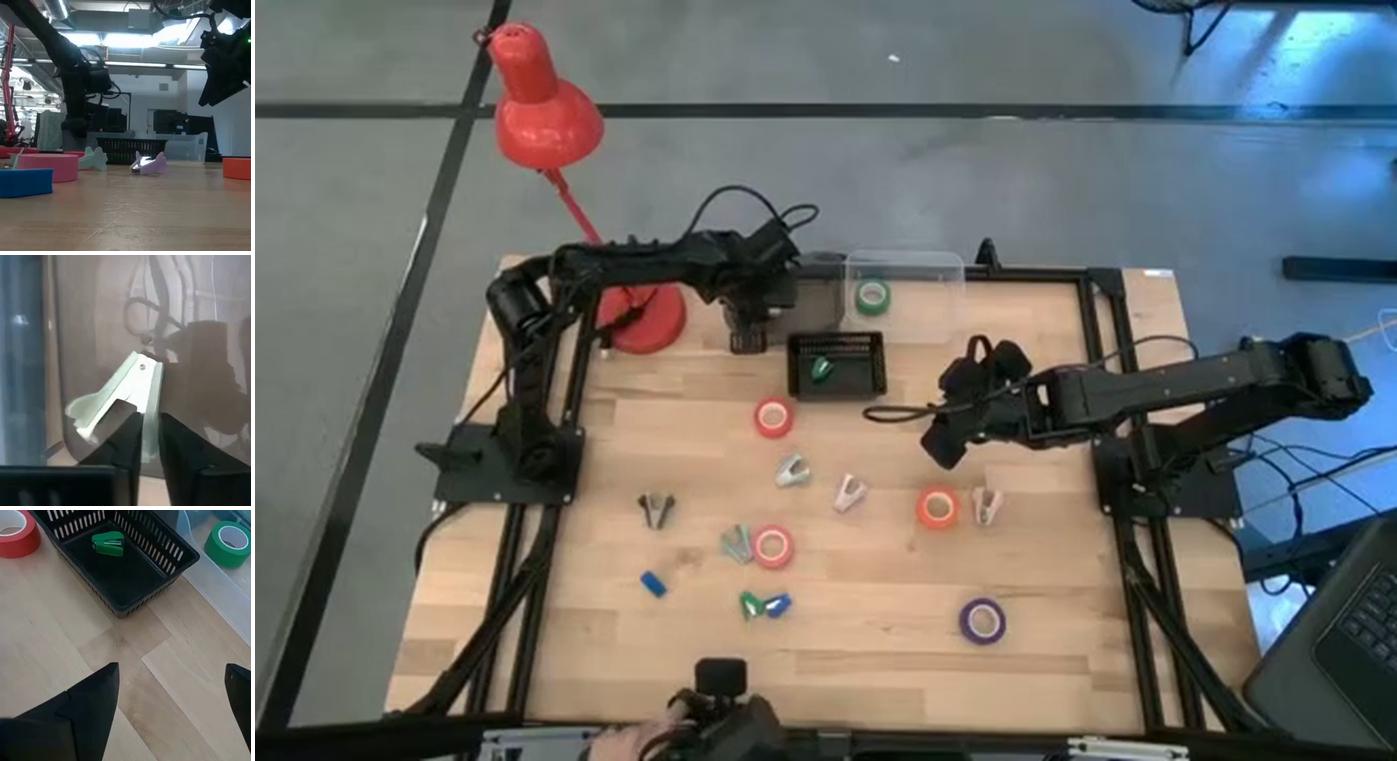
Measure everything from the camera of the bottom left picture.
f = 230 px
| the green stapler located at x=108, y=543 up/down from approach axis (gripper frame) | Up by 6 cm. |
| fingers to the green stapler located at x=108, y=543 forward along the approach axis | 20 cm. |
| sideways move to the green stapler located at x=108, y=543 | Left by 7 cm. |
